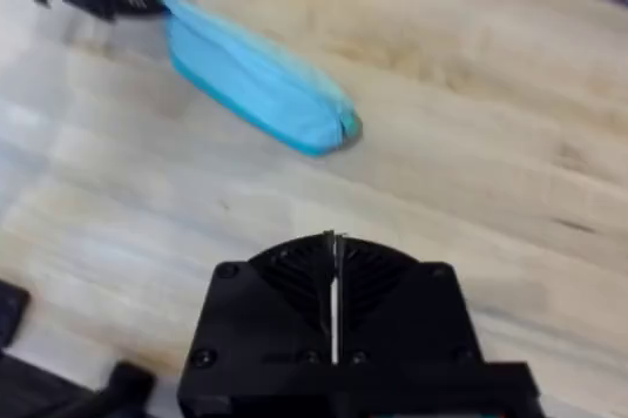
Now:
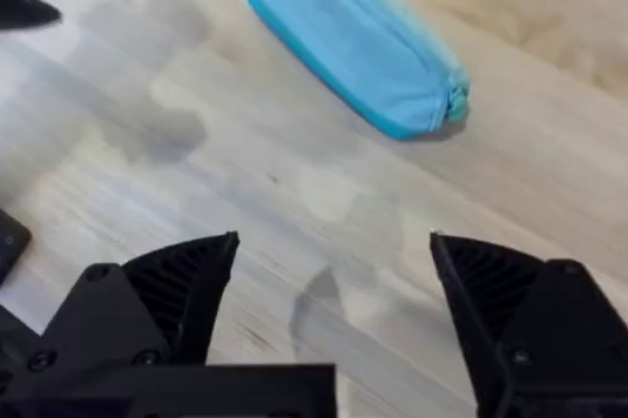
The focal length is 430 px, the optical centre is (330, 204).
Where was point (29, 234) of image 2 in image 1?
[28, 293]
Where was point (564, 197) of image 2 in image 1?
[441, 175]
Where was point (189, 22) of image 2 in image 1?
[128, 93]
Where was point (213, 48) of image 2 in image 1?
[153, 111]
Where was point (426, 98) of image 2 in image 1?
[325, 124]
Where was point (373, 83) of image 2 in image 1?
[285, 120]
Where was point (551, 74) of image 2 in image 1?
[415, 86]
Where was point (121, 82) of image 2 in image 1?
[80, 152]
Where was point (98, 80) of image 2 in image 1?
[59, 154]
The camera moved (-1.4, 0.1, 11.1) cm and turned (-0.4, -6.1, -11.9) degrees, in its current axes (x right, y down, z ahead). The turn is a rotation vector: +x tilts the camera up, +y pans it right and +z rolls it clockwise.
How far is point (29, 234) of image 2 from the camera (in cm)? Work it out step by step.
In image 1: (28, 293)
Lens distortion: small
Without the rotation = (28, 293) rotated by (0.4, 6.1, 11.9) degrees = (81, 229)
Parallax in x = 81 - 29 = 52 px
Pixels from centre = 81 - 330 = -249 px
Depth = (focal length × move right - pixels from centre × move ahead) / parallax = (430 × (-1.4) - (-249) × 11.1) / 52 = (-602 - (-2763.9)) / 52 = 2161.9 / 52 = 41.6 cm
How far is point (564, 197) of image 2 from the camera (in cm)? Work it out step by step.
In image 1: (441, 175)
Lens distortion: small
Without the rotation = (441, 175) rotated by (0.4, 6.1, 11.9) degrees = (495, 200)
Parallax in x = 495 - 564 = -69 px
Pixels from centre = 495 - 330 = 165 px
Depth = (focal length × move right - pixels from centre × move ahead) / parallax = (430 × (-1.4) - 165 × 11.1) / (-69) = (-602 - 1831.5) / (-69) = -2433.5 / (-69) = 35.3 cm
